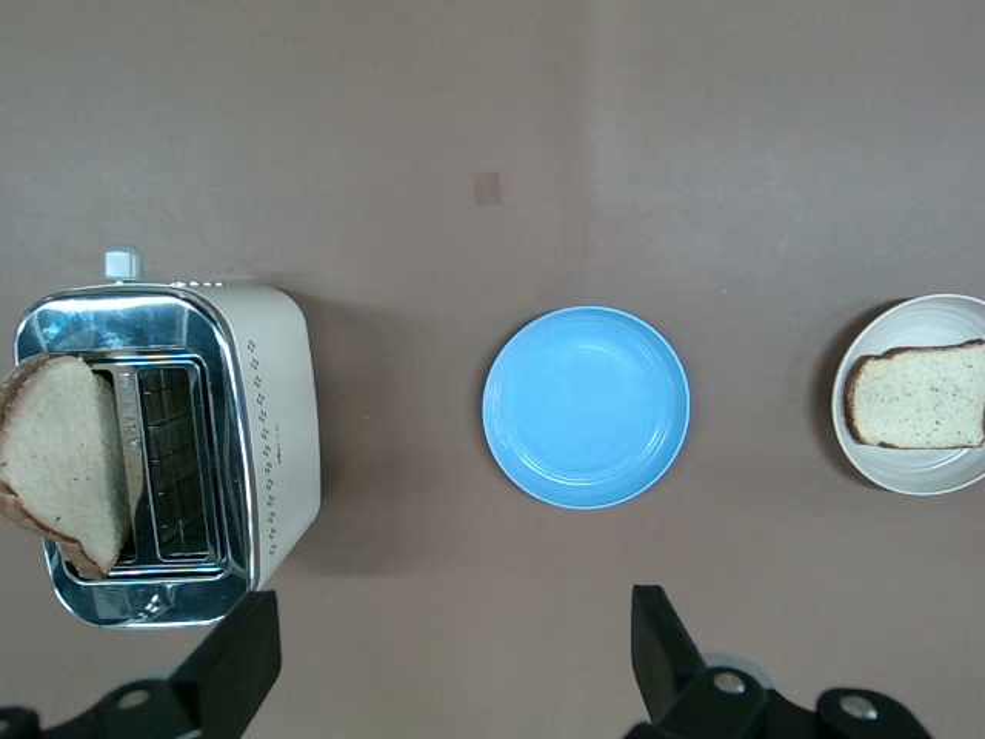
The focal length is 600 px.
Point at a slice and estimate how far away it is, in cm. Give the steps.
Pixel: (63, 484)
Endpoints: (65, 357), (65, 558)
Size in the image = 558 - 357 = 201 px
Actual size ≈ 13.3 cm
Depth = focal length × actual size / size in the image = 600 × 13.3 / 201 = 39.7 cm
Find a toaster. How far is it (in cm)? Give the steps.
Pixel: (207, 361)
Endpoints: (152, 284), (203, 622)
Size in the image = √((203 - 152)² + (622 - 284)²) = 342 px
Actual size ≈ 24.4 cm
Depth = focal length × actual size / size in the image = 600 × 24.4 / 342 = 42.8 cm
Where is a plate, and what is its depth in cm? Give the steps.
Pixel: (587, 399)
Endpoints: (484, 407), (688, 407)
Size in the image = 688 - 484 = 204 px
Actual size ≈ 19.8 cm
Depth = focal length × actual size / size in the image = 600 × 19.8 / 204 = 58.2 cm
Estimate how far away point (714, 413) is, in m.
0.594
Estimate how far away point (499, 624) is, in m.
0.628
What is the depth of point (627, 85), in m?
0.545
